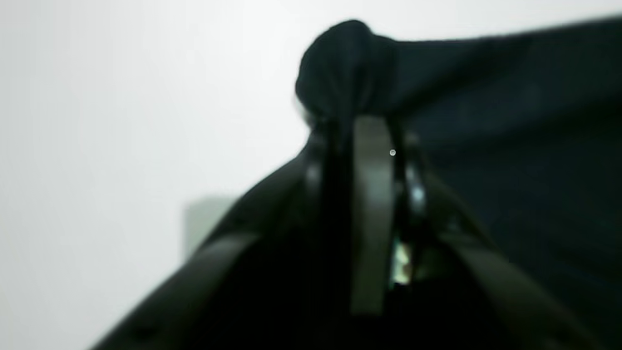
The extra depth of pixel x=262, y=76 over pixel x=482, y=277 is 2.6 inches.
The picture puts pixel x=76, y=51 at a depth of 5.7 inches.
The camera is separated from pixel x=172, y=130 by 5.5 inches.
The camera sees pixel x=104, y=155 at a depth of 5.5 inches.
